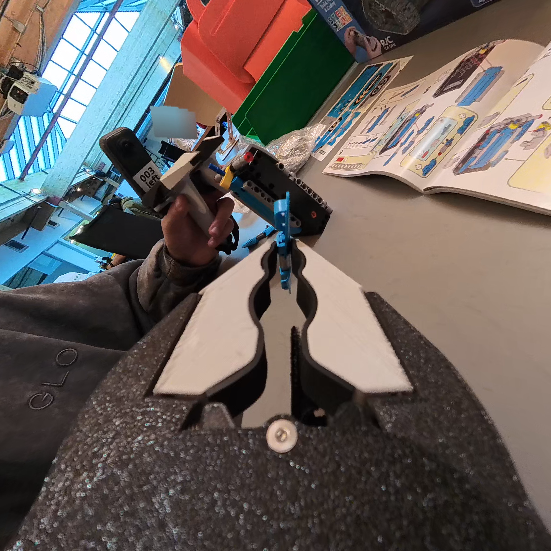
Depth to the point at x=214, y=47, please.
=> about 577 mm
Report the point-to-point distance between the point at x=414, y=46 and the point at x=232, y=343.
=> about 456 mm
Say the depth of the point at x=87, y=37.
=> about 4824 mm
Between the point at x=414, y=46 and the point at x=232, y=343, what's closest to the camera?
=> the point at x=232, y=343
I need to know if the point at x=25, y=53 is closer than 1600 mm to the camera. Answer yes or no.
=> no
